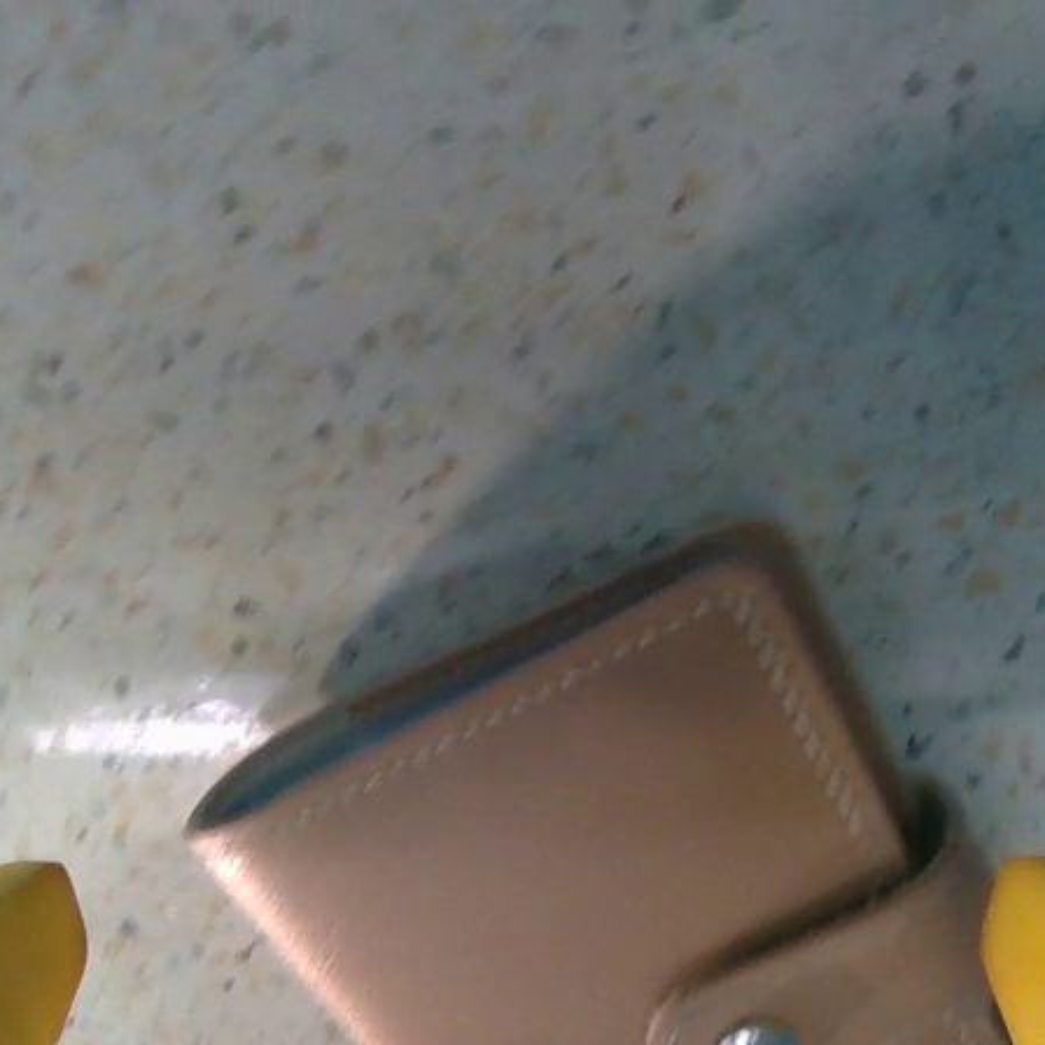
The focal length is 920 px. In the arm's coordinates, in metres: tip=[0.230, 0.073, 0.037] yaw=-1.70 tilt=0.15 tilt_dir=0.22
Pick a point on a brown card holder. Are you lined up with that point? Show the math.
Brown card holder: at (609, 868)
Spot straight below the gripper: (533, 860)
Offset right in the picture ≈ 0.008 m
Offset up in the picture ≈ -0.001 m
Picture right, in the arm's axes = (cos(yaw), sin(yaw)) = (cos(-1.70), sin(-1.70)) = (-0.129, -0.992)
Picture up, in the arm's axes = (-sin(yaw), cos(yaw)) = (0.992, -0.129)
Move = offset right × picture right + offset up × picture up = 0.008 × (-0.129, -0.992) + (-0.001) × (0.992, -0.129) = (-0.002, -0.008) m
New position = tip + move = (0.230, 0.073) + (-0.002, -0.008) = (0.228, 0.065) m
Length of the move = √((-0.002)² + (-0.008)²) = 0.008 m
Lined up (within 0.02 m)? 0.008 < 0.02, so yes
